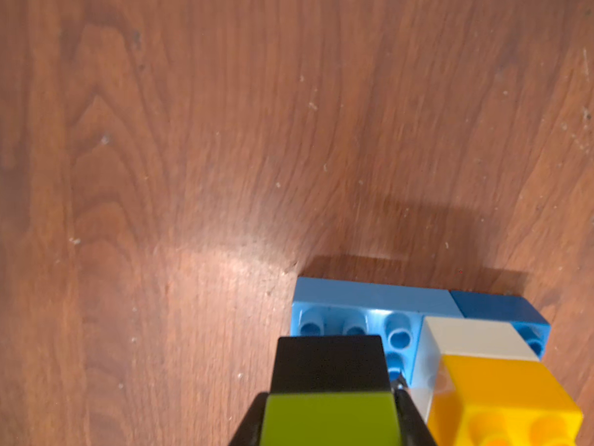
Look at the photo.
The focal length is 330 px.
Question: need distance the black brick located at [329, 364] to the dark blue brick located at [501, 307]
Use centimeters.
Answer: 7.5

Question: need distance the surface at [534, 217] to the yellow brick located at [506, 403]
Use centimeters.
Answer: 7.5

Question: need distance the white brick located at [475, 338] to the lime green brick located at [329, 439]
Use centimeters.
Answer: 5.7

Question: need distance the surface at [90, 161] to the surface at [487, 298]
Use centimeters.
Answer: 15.8

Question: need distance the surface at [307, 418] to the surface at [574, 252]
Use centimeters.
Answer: 12.3

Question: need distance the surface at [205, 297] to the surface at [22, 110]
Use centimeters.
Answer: 8.8

